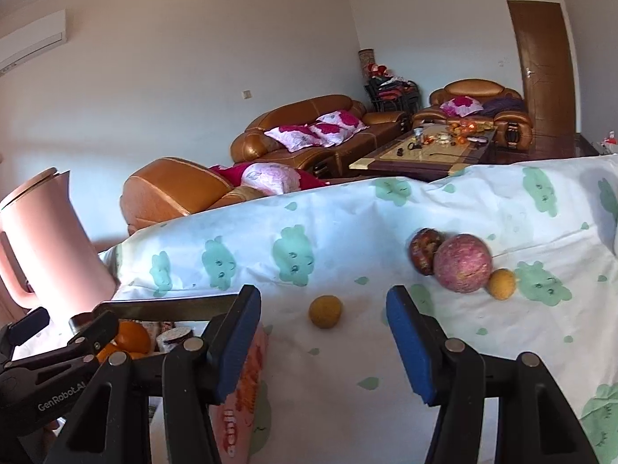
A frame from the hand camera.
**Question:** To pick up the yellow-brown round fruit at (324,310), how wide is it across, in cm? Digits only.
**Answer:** 2.6

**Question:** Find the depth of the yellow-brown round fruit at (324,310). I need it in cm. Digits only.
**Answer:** 20.5

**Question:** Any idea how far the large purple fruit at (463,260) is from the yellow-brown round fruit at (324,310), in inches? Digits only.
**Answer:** 4.5

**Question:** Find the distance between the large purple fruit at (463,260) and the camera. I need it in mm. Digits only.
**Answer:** 184

